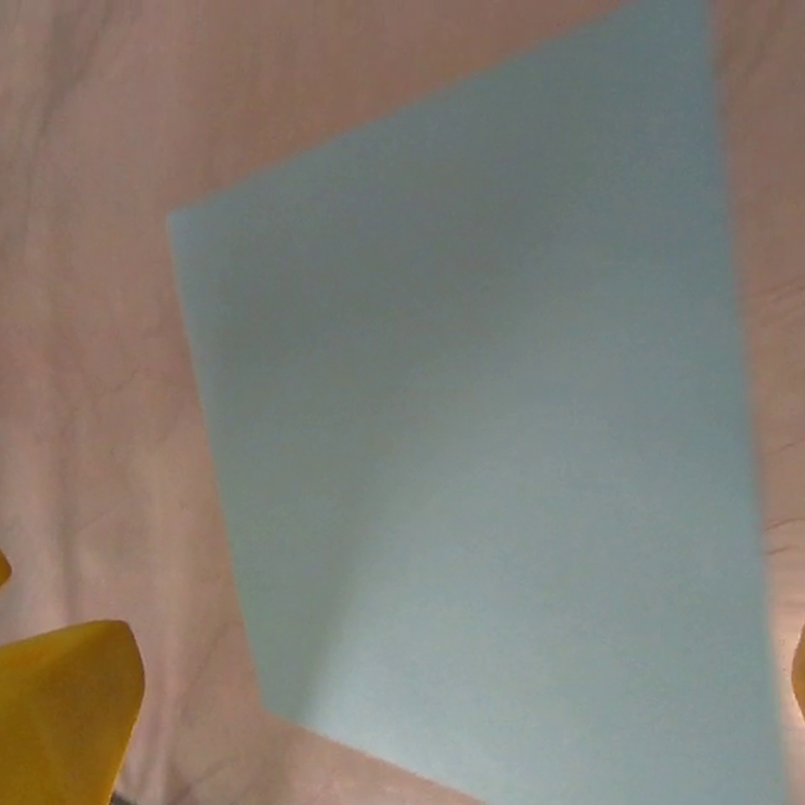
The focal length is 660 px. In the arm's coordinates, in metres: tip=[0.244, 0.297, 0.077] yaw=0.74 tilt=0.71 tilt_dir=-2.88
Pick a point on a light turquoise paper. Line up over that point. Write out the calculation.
Light turquoise paper: pixel (460, 314)
Where the gripper would land: (649, 524)
Offset right in the picture ≈ -0.049 m
Offset up in the picture ≈ 0.045 m
Picture right, in the arm's axes = (cos(yaw), sin(yaw)) = (cos(0.74), sin(0.74)) = (0.738, 0.674)
Picture up, in the arm's axes = (-sin(yaw), cos(yaw)) = (-0.674, 0.738)
Move = offset right * picture right + offset up * picture up = -0.049 * (0.738, 0.674) + 0.045 * (-0.674, 0.738) = (-0.066, 0.000) m
Goal = tip + move = (0.244, 0.297) + (-0.066, 0.000) = (0.178, 0.297) m
Distance to move = sqrt((-0.066)^2 + 0.000^2) = 0.066 m
Lined up before moving (within 0.02 m)? 0.066 >= 0.02, so no
